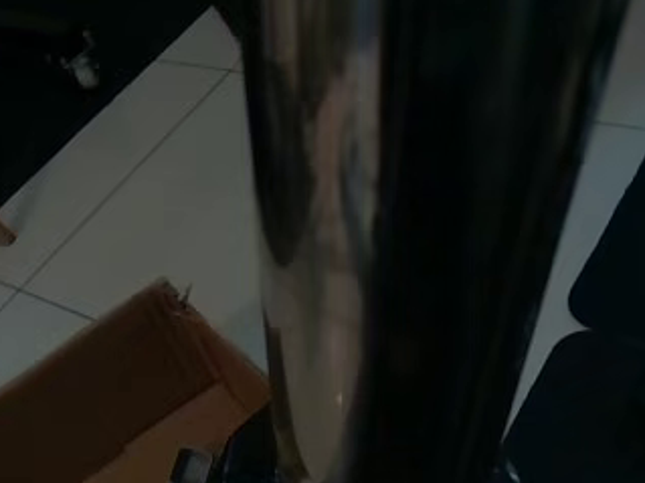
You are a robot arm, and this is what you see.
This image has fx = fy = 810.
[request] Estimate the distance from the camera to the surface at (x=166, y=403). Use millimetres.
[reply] It's 809 mm away.
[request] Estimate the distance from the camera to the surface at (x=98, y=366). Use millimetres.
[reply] It's 744 mm away.
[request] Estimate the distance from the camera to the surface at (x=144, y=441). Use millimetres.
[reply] It's 803 mm away.
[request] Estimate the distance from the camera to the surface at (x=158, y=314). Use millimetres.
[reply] It's 751 mm away.
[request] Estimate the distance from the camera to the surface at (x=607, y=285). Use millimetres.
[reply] It's 805 mm away.
